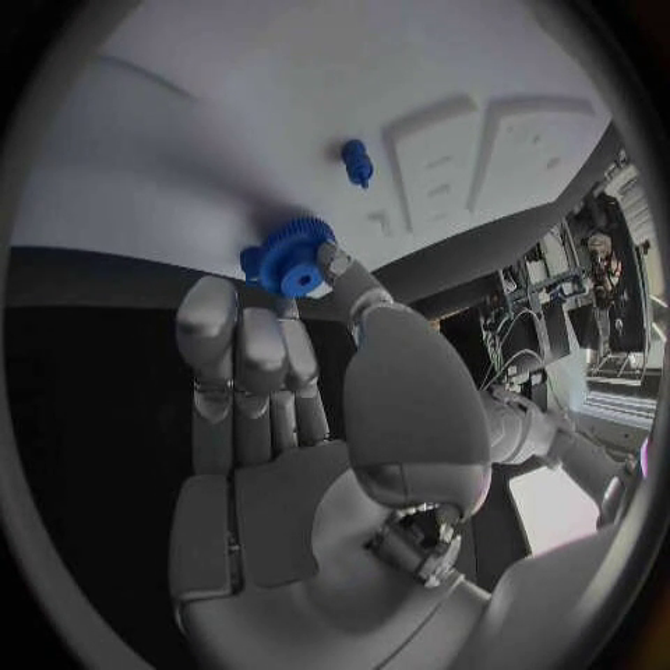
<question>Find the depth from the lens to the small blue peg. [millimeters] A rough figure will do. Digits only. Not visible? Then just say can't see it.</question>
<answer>76</answer>
